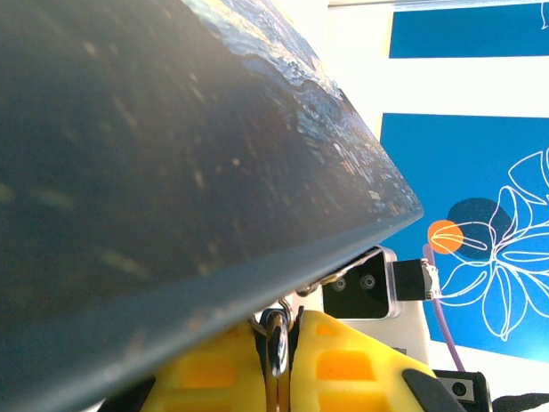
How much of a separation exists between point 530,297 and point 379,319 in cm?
55.2

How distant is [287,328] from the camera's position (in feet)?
0.259

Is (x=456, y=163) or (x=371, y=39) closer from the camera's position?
(x=456, y=163)

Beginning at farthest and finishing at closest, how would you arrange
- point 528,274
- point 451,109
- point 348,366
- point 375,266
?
point 451,109 → point 528,274 → point 375,266 → point 348,366

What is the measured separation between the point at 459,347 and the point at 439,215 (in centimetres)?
23.5

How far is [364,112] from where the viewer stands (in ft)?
2.287

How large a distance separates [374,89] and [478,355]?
526 millimetres

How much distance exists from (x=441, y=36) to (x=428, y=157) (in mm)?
240

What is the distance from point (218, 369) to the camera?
6.6 cm

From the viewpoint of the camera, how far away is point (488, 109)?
63.6 centimetres

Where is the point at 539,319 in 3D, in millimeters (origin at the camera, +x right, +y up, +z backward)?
(445, -190, -586)

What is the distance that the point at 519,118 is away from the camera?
62.1cm

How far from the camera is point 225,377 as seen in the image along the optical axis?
0.063 m

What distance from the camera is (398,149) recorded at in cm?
67.4

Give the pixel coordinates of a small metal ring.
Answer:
(275, 329)

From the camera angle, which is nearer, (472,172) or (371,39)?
(472,172)

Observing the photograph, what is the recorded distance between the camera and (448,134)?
651 mm

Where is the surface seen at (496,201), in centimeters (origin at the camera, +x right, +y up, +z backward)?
(39.4, 0.8, -62.0)
